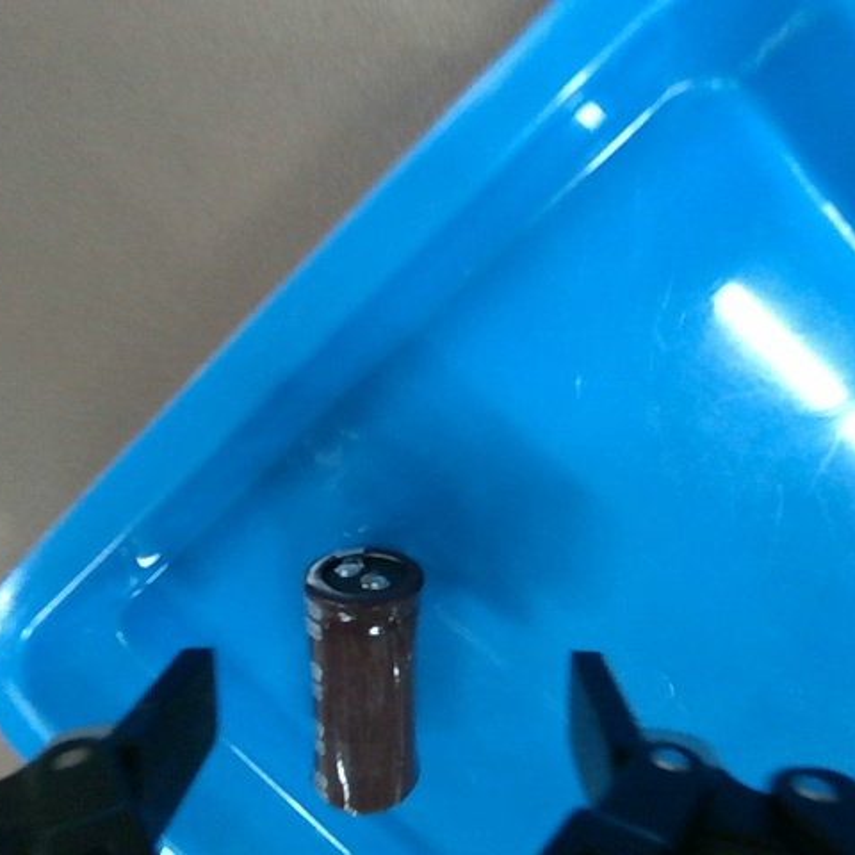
- the capacitor alignment move from the tool axis (centimeters): 0.7 to the left, then 0.4 up
- the capacitor depth value (centimeters): 16.2
